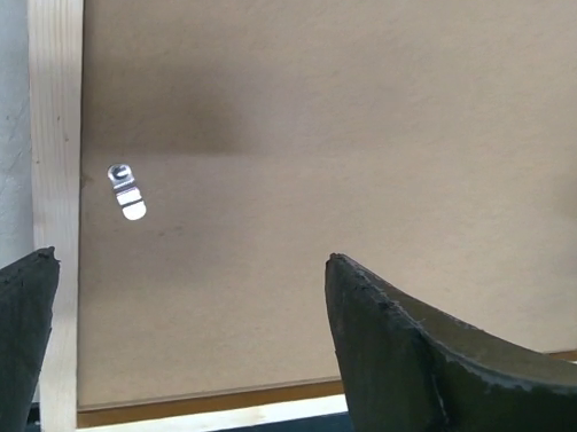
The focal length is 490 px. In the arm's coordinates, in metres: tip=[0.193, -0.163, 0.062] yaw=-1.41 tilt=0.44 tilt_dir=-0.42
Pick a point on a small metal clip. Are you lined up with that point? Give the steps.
Small metal clip: at (121, 175)
Where the gripper would land: (164, 184)
Error right in the image ≈ -0.016 m
Error up in the image ≈ 0.006 m
Image right, in the arm's axes = (cos(yaw), sin(yaw)) = (cos(-1.41), sin(-1.41)) = (0.160, -0.987)
Image up, in the arm's axes = (-sin(yaw), cos(yaw)) = (0.987, 0.160)
Move = error right × image right + error up × image up = -0.016 × (0.160, -0.987) + 0.006 × (0.987, 0.160) = (0.003, 0.017) m
New position = tip + move = (0.193, -0.163) + (0.003, 0.017) = (0.196, -0.146) m
Distance to move = √(0.003² + 0.017²) = 0.017 m
Lined up (within 0.02 m)? 0.017 < 0.02, so yes
